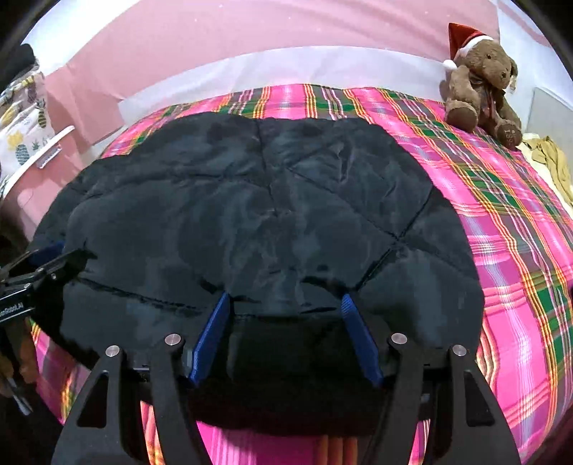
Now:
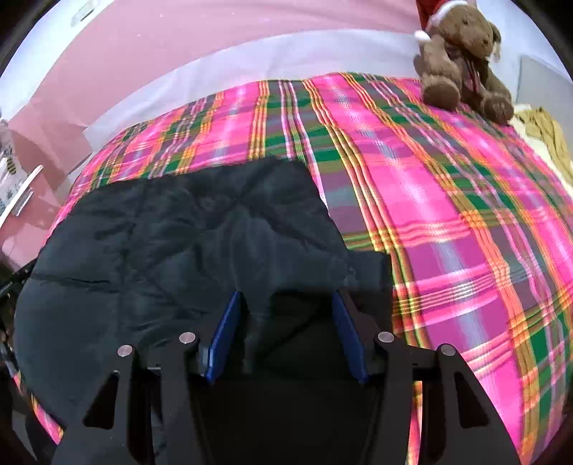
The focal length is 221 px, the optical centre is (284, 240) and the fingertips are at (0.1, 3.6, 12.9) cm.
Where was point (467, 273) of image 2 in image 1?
[487, 238]
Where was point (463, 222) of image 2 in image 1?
[481, 207]
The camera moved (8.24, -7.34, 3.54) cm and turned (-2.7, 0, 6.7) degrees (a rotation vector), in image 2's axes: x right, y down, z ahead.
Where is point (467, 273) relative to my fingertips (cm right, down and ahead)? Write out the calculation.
Same point in image 1: (487, 238)
Lens distortion: too large to triangulate
Depth by eye ≈ 15.6 cm
Right of the camera ≈ 17.6 cm
Down from the camera ≈ 3.2 cm
Offset = (right, down, depth) - fingertips = (17.6, 3.2, 15.6) - (0.1, 3.6, 12.9) = (17.5, -0.4, 2.7) cm
Would the fingertips close on that exact spot? no
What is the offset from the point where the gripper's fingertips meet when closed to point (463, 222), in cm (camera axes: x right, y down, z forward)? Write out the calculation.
Same point in image 1: (481, 207)
Lens distortion: too large to triangulate
Depth by eye ≈ 18.9 cm
Right of the camera ≈ 20.4 cm
Down from the camera ≈ -2.0 cm
Offset = (right, down, depth) - fingertips = (20.4, -2.0, 18.9) - (0.1, 3.6, 12.9) = (20.3, -5.6, 6.0) cm
Would the fingertips close on that exact spot? no
